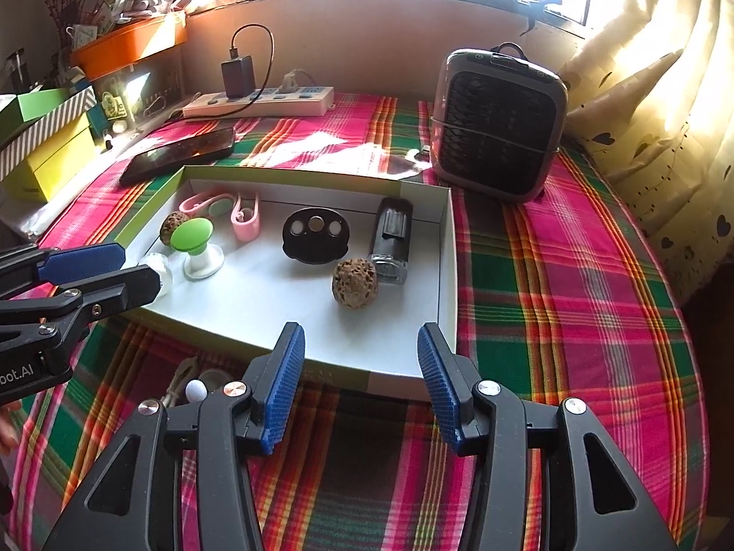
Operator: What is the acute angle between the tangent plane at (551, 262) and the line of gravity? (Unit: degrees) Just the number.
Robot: 90
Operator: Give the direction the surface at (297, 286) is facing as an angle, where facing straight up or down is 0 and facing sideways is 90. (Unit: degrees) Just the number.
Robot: 1
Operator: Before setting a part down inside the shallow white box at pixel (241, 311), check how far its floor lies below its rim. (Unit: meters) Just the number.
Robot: 0.034
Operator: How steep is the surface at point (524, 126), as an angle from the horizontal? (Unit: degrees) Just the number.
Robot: 83
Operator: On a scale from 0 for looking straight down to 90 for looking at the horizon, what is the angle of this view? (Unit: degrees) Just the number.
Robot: 39
